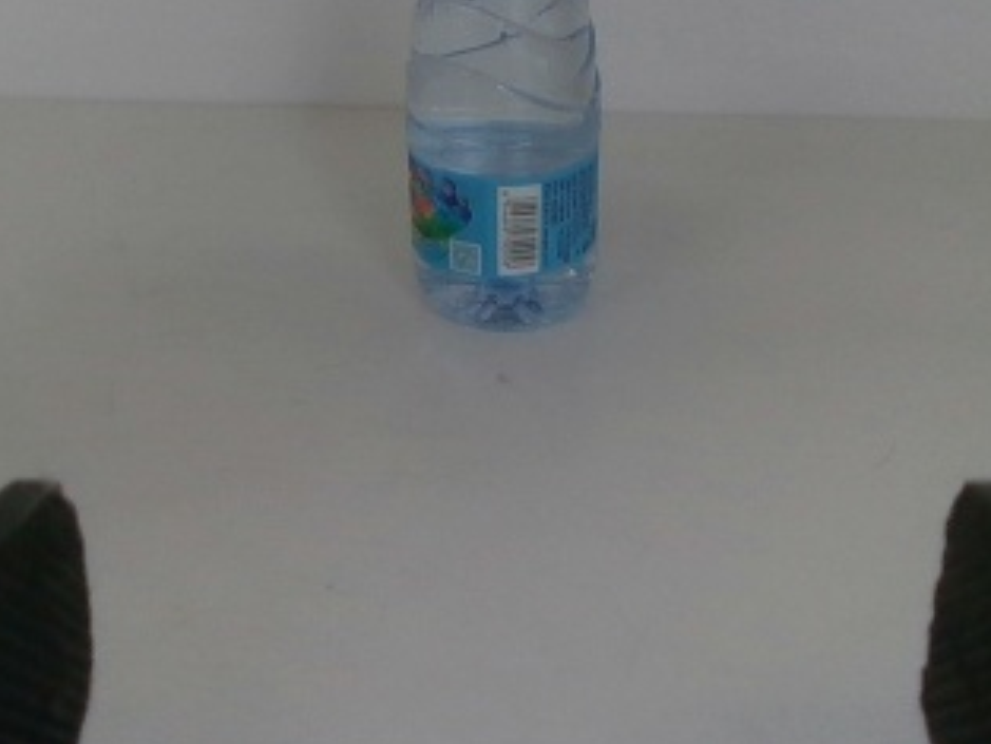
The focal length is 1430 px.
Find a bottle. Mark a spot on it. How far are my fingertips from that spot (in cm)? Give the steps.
Where the fingertips would meet: at (517, 574), depth: about 11.9 cm
Bottle: at (498, 71), depth: about 45.4 cm
Forward = object depth - fingertip depth = 45.4 - 11.9 = 33.5 cm
Right of the fingertips: about 1.3 cm
Down from the fingertips: about -7.0 cm
Total distance = sqrt(forward^2 + right^2 + down^2) = sqrt(33.5^2 + 1.3^2 + (-7.0)^2) = 34.2 cm
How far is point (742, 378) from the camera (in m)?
0.47
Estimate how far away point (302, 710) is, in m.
0.35
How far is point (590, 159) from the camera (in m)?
0.48
